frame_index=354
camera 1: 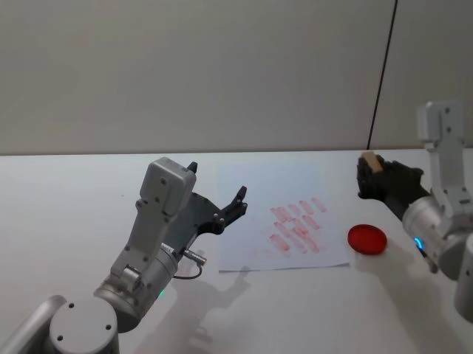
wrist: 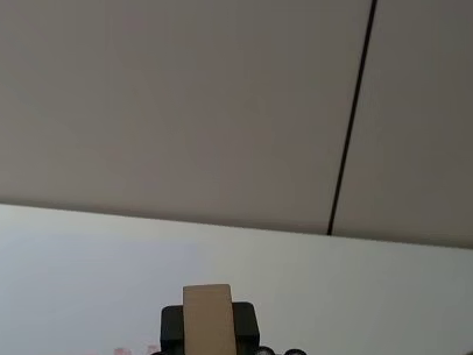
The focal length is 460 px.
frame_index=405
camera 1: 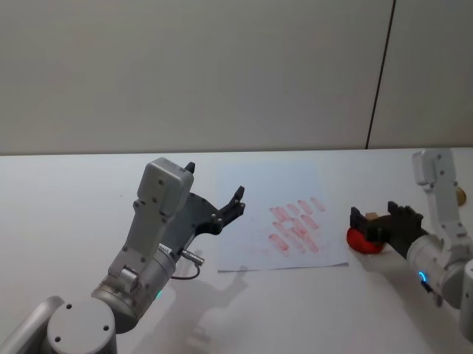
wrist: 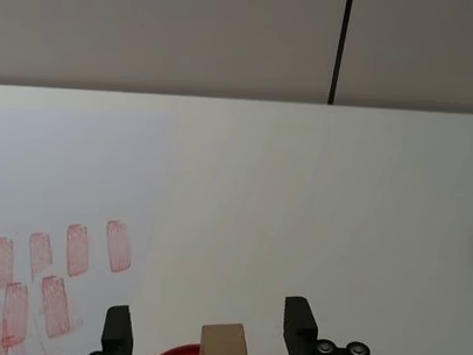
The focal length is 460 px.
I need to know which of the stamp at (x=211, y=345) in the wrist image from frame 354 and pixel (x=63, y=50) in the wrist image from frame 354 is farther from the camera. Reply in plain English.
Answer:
Looks like pixel (x=63, y=50) in the wrist image from frame 354.
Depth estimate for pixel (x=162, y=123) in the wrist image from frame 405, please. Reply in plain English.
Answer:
372 millimeters, roughly.
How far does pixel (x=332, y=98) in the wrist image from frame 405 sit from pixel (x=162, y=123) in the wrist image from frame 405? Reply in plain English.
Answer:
Around 149 millimeters.
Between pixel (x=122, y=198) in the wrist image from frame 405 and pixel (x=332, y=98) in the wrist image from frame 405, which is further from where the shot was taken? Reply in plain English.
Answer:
Pixel (x=332, y=98) in the wrist image from frame 405 sits farther back.
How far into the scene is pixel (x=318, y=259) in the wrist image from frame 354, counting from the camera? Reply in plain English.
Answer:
Roughly 437 millimeters.
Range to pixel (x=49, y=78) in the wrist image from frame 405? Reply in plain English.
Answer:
About 410 millimeters.
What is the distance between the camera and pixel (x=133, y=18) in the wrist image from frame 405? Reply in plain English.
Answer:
About 370 millimeters.
